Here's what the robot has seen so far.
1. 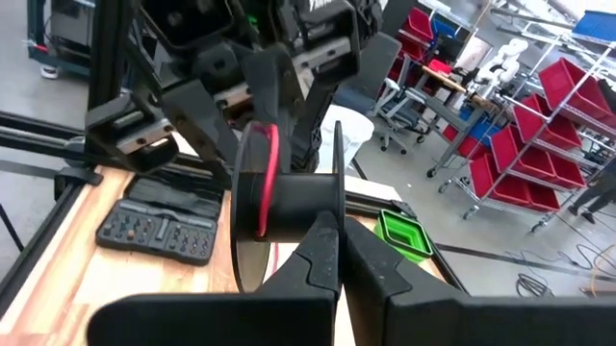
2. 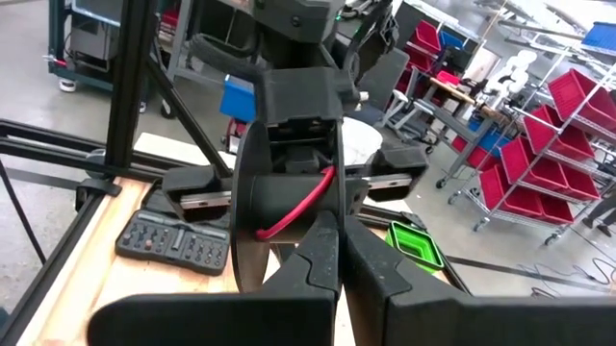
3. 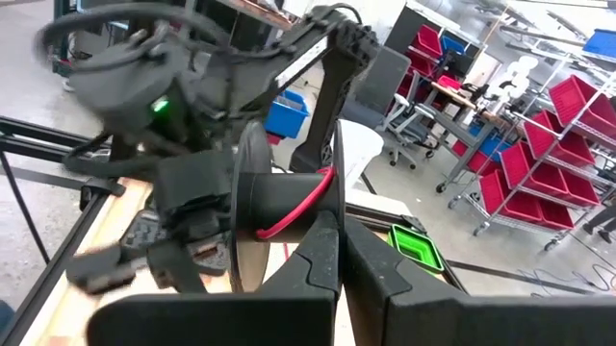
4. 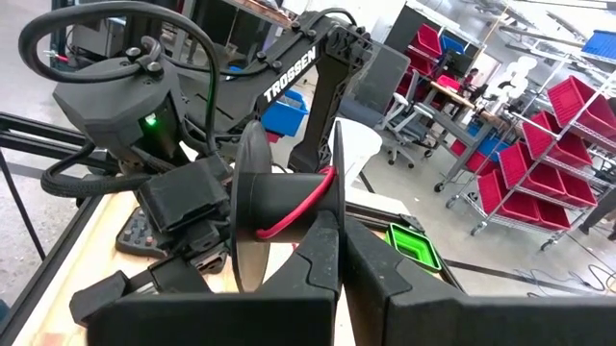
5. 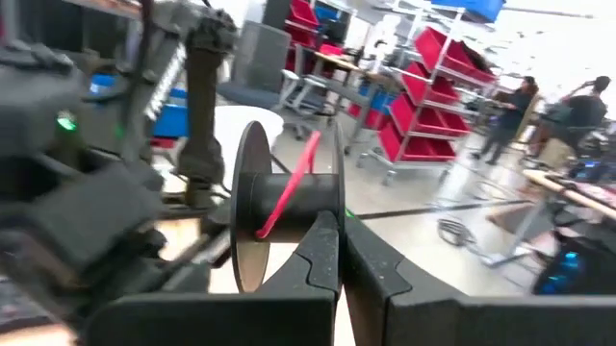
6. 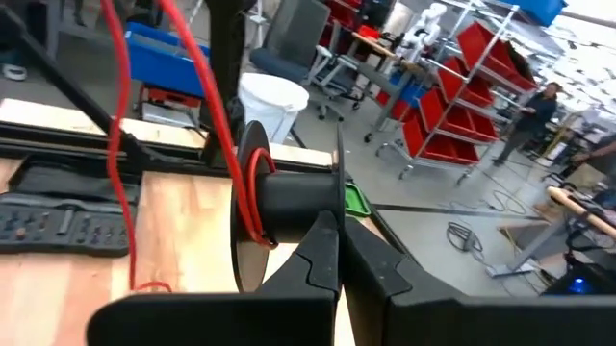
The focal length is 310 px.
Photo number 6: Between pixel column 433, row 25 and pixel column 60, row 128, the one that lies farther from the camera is pixel column 433, row 25.
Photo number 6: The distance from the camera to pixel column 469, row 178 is 13.7 ft.
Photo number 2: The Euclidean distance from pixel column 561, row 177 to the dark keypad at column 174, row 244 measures 11.5 ft.
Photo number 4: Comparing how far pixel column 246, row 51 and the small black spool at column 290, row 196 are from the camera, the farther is pixel column 246, row 51.
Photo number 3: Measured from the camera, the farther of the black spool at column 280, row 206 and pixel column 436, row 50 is pixel column 436, row 50.
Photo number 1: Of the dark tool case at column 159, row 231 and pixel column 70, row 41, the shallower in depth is the dark tool case at column 159, row 231.
